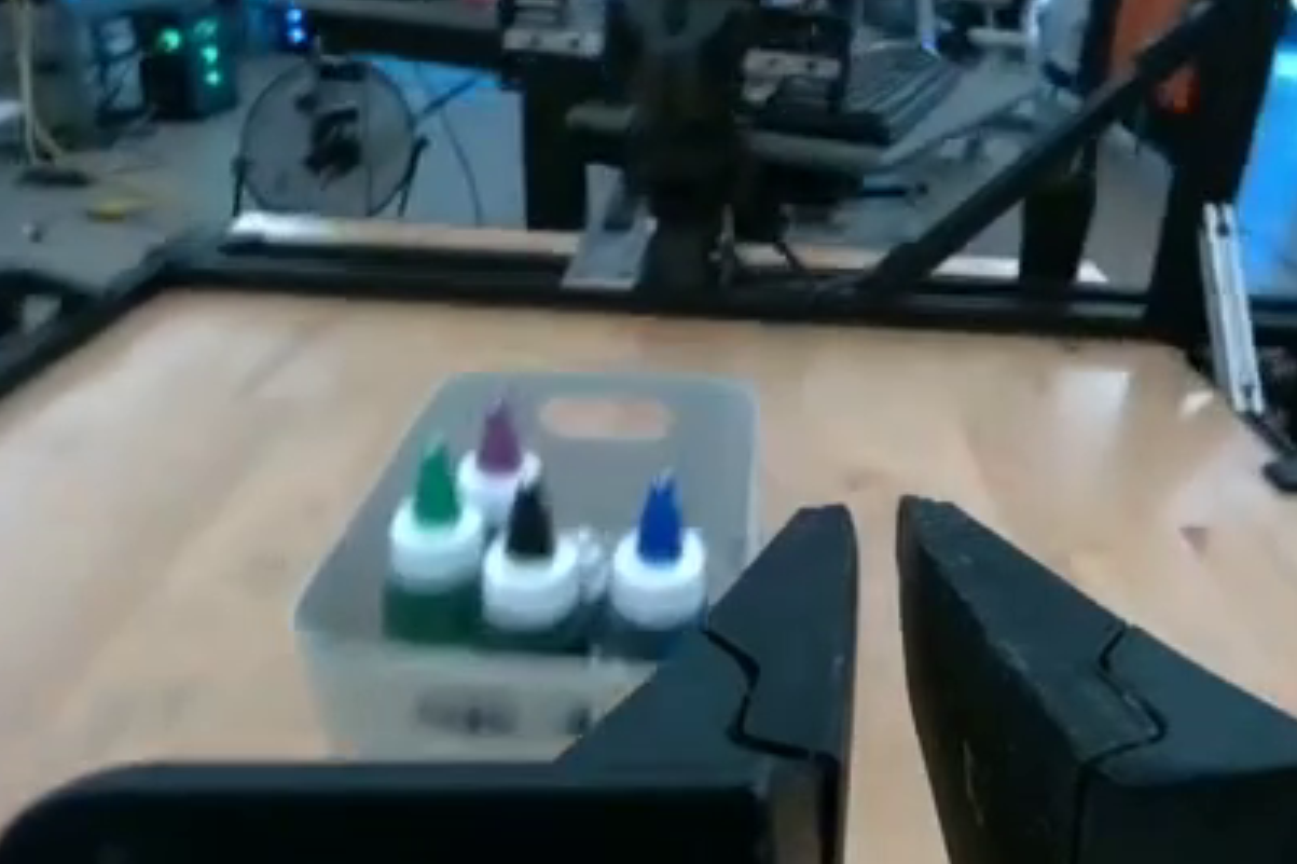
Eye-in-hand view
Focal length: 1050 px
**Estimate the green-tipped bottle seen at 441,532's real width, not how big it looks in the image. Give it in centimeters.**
2.6

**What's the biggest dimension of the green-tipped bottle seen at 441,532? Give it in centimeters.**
5.8

